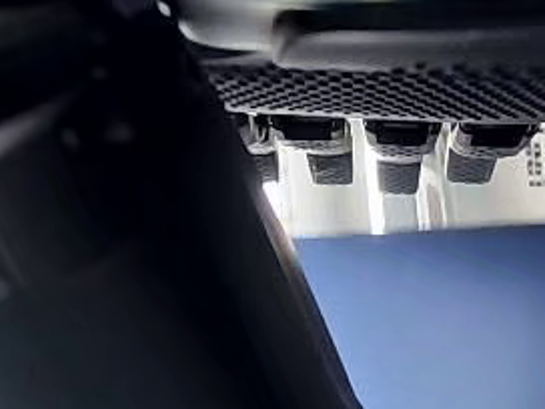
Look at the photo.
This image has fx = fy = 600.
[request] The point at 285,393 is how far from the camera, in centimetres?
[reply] 6.1 centimetres
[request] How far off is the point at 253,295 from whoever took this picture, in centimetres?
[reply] 6.0 centimetres
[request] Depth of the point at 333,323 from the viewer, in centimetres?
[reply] 14.8 centimetres
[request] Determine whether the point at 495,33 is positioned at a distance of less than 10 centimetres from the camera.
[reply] yes
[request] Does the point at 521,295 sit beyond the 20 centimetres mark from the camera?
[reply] no
